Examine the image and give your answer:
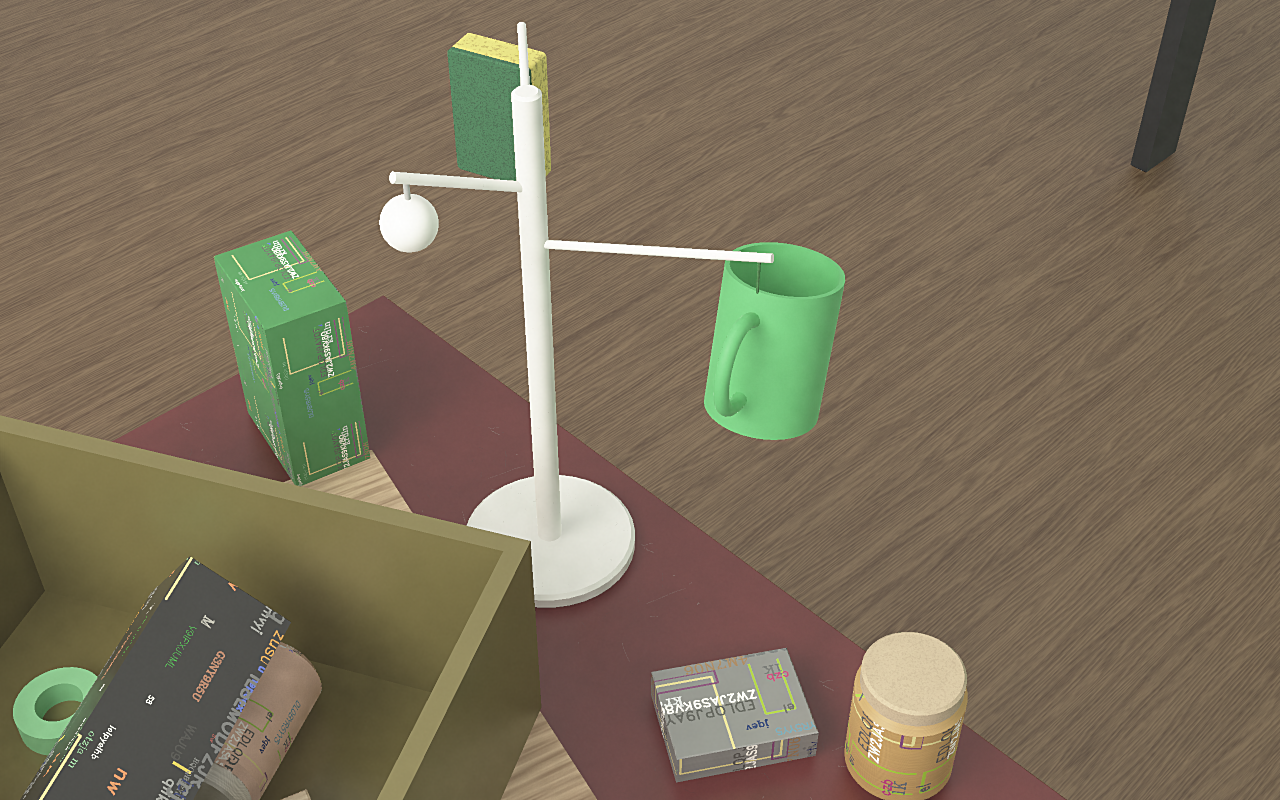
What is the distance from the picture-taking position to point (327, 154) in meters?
3.032

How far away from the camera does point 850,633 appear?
217.1 centimetres

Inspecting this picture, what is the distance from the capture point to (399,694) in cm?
111.4

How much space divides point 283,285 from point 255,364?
75 mm

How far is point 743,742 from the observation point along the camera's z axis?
3.467ft

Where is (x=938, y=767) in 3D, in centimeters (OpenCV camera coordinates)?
(19.3, 23.7, 103.0)

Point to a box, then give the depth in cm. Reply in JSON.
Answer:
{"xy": [733, 714], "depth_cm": 107.4}

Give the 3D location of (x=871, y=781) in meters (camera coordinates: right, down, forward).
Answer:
(0.152, 0.250, 1.045)

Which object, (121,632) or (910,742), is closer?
(910,742)

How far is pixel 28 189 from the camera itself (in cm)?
294.5

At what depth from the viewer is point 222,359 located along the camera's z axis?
2.590 meters

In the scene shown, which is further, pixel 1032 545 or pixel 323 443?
pixel 1032 545

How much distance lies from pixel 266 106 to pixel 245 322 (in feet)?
6.783

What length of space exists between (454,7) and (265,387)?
2.382 meters

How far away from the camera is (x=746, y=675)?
3.602ft

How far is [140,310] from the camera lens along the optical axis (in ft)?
8.804

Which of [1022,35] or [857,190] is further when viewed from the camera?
[1022,35]

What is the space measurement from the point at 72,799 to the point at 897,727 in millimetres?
490
